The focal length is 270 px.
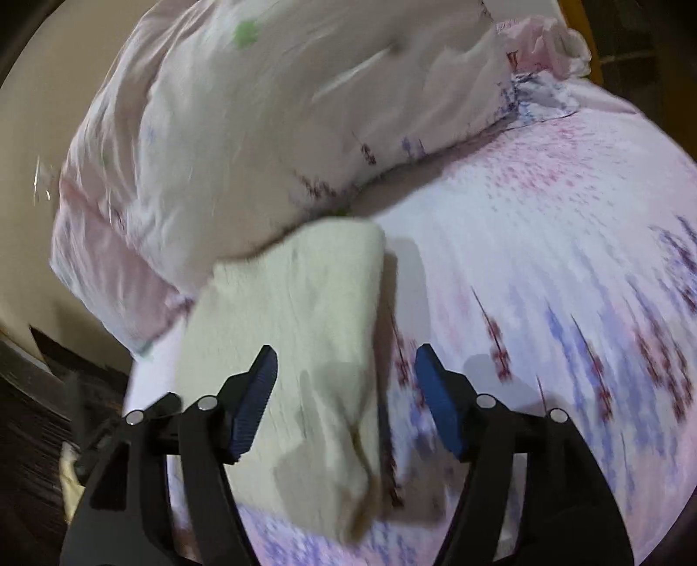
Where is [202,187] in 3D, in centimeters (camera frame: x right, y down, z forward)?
(-13.3, -9.1, 21.0)

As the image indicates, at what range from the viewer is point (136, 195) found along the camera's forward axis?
24.2 cm

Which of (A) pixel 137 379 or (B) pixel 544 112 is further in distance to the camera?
(A) pixel 137 379

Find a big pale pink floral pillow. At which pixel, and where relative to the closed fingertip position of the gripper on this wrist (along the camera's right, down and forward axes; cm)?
[244, 139], offset (-8.1, -15.1, 4.6)

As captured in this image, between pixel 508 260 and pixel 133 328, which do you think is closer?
pixel 508 260

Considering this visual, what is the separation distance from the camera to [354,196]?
0.276 meters

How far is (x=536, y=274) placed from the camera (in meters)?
0.133

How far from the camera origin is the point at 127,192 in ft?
0.800

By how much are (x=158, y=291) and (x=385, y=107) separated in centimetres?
48.6

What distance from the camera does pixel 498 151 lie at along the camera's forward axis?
7.55 inches

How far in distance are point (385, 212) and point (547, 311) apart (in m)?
0.166

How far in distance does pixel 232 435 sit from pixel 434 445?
0.361 ft

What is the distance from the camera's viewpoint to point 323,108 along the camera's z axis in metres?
0.162

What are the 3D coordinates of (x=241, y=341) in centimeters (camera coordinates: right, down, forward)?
(-9.2, 4.8, 21.8)

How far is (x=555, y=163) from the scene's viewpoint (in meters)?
0.149

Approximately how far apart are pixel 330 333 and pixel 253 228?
0.504ft

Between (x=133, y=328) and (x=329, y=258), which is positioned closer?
(x=329, y=258)

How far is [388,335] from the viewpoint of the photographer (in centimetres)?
17.6
